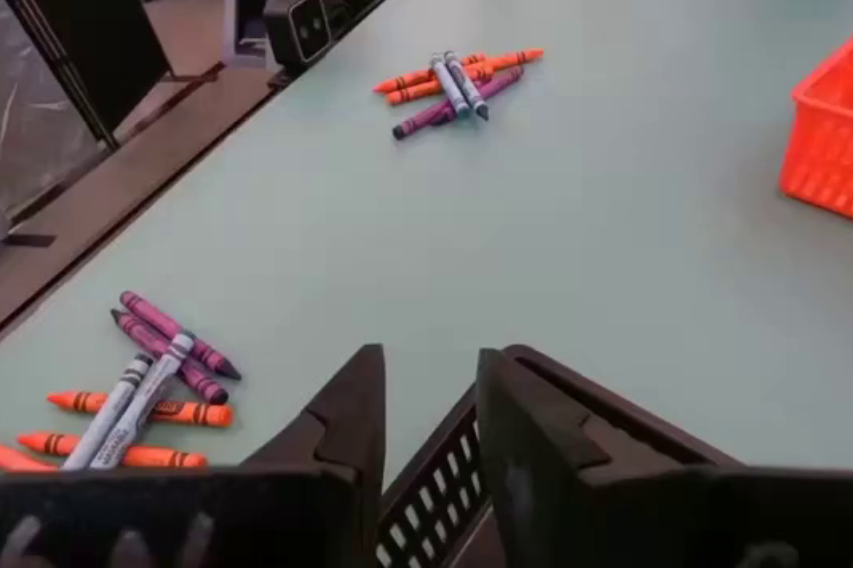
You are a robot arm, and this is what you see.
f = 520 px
> In a vertically flipped version of this photo, is the purple crayon @ (x=205, y=353) on the left or right?
left
> Between saying the purple crayon @ (x=205, y=353) is on the photo's right and saying it is on the photo's left, which is accurate, the first or the second?
the second
> Which way, right or left, should you tell someone standing in front of the camera and facing it to turn so the blue-grey crayon @ (x=158, y=382) is straight ahead?
right
